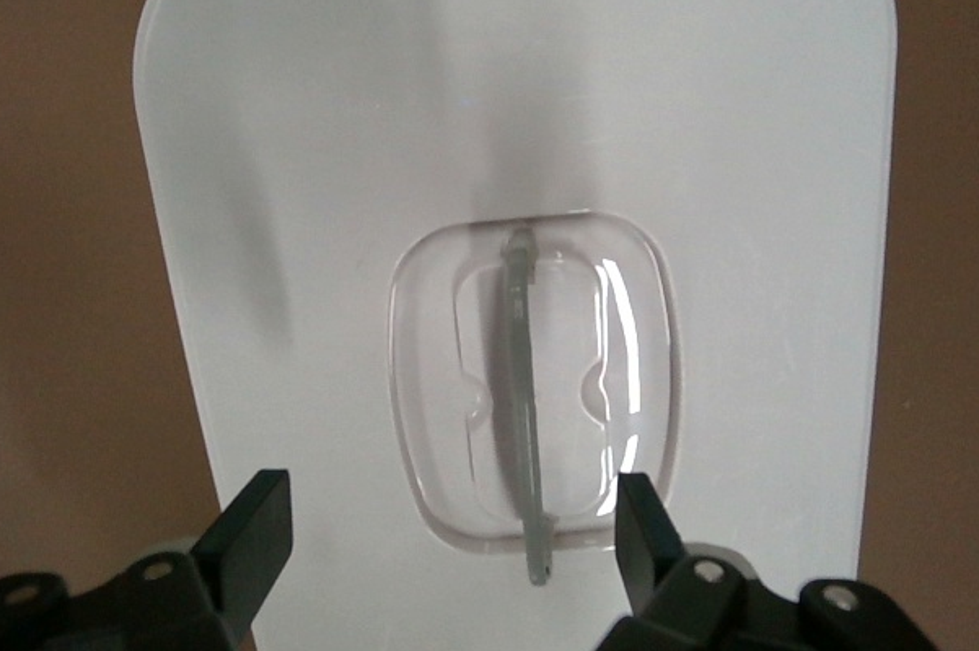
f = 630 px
Query: what correction lines the end effector up with the handle? horizontal and vertical
Reply in plain English.
Result: Shift it 0.021 metres to the right and 0.010 metres up.
Query: Moving forward 0.03 metres along where it's aimed, does the hand stay short of the handle? Reply YES or NO.
Result: YES
